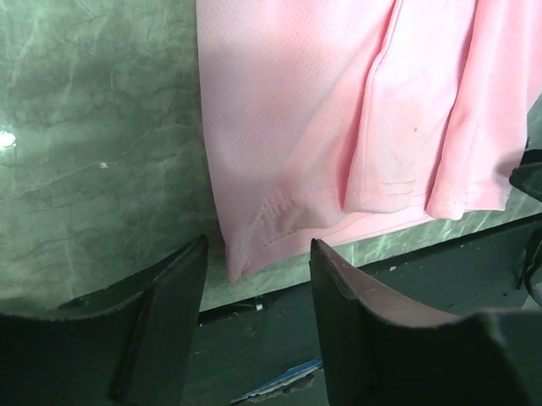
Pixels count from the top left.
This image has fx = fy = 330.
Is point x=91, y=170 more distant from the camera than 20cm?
no
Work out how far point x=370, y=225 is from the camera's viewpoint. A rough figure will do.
20cm
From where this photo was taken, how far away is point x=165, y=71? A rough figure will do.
12cm
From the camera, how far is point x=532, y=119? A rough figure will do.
24cm
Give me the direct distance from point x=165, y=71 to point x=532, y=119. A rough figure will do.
26cm
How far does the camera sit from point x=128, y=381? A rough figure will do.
7cm
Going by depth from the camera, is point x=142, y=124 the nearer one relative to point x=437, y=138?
yes
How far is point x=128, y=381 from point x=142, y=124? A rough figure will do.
9cm
